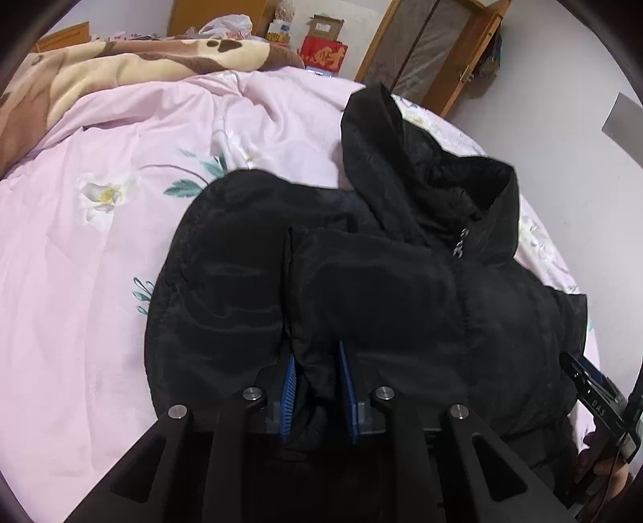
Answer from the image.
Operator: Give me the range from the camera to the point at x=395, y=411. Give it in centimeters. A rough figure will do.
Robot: 7 cm
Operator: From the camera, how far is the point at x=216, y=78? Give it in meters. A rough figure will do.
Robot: 0.40 m
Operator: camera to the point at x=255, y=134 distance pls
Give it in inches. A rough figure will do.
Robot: 12 in
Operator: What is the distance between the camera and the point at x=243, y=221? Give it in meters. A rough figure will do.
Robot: 0.13 m
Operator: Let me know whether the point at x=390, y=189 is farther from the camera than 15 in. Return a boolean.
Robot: False
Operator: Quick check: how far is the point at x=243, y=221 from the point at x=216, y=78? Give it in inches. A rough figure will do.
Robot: 22 in
